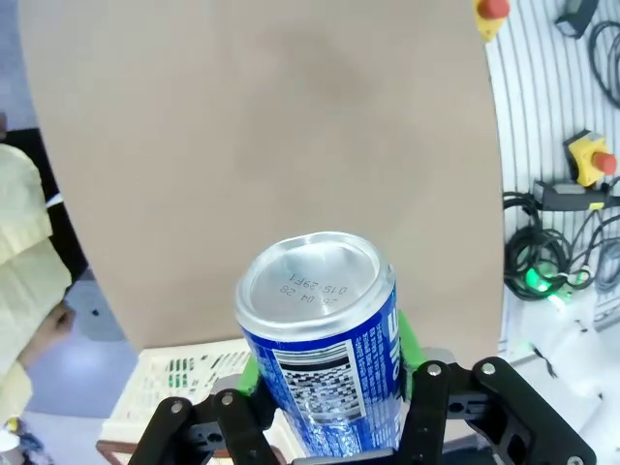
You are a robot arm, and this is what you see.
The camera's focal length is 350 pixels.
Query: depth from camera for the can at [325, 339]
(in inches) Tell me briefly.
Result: 3.6 inches, roughly.
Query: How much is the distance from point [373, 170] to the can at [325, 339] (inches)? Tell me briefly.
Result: 13.4 inches
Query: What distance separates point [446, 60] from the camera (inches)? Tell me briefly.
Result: Approximately 13.9 inches.
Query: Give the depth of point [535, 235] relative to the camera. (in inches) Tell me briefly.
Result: Approximately 22.2 inches.
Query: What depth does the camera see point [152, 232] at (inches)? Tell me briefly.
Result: 17.2 inches from the camera.
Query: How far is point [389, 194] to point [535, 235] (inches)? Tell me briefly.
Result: Close to 14.1 inches.
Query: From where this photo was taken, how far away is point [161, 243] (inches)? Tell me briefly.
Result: 17.4 inches.
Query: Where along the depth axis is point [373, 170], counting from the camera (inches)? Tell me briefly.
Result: 16.0 inches from the camera.
